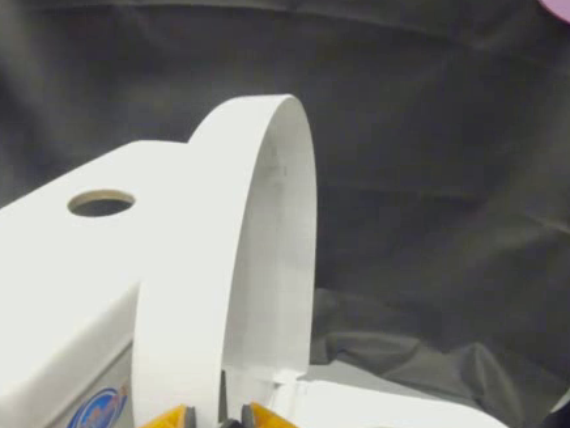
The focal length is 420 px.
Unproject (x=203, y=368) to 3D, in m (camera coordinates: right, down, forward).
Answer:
(-0.027, 0.060, 0.132)

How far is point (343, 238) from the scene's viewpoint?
3.331 feet

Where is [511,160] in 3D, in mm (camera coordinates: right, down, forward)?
(519, -146, 849)

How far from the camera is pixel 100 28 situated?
0.75 m

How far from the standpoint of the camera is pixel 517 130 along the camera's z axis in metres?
0.81

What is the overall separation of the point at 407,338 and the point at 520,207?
0.53 metres

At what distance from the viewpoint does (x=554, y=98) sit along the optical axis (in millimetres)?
751

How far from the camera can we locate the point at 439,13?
707 millimetres

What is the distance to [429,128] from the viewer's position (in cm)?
85.2

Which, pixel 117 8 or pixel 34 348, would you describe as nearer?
pixel 34 348

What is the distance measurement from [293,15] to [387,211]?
1.755ft

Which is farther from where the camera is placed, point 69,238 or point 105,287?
point 69,238

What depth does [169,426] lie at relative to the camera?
116mm

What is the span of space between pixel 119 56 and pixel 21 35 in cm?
25.7

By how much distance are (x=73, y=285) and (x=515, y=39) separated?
3.018 ft

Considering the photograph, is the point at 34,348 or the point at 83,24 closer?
the point at 34,348

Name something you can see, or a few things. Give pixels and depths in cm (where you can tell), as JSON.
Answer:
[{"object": "tank", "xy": [16, 304], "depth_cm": 16.1}, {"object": "toilet lid", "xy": [233, 265]}]

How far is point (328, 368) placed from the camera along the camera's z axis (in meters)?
1.17
